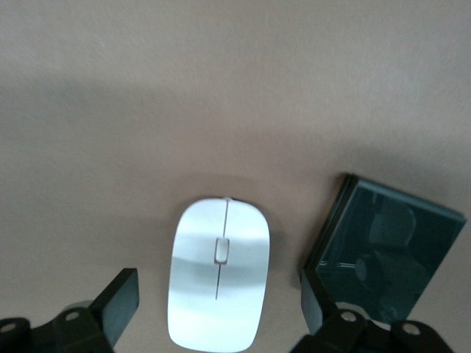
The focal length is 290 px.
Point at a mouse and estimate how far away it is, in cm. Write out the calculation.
Pixel: (221, 242)
Opposite edges: (170, 269), (266, 279)
Size in the image = sqrt((266 - 170)^2 + (279 - 269)^2) = 97 px
Physical size: about 5.5 cm
Distance = focal length * physical size / size in the image = 290 * 5.5 / 97 = 16.4 cm
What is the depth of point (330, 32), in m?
0.152
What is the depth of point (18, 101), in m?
0.161
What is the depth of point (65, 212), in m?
0.179
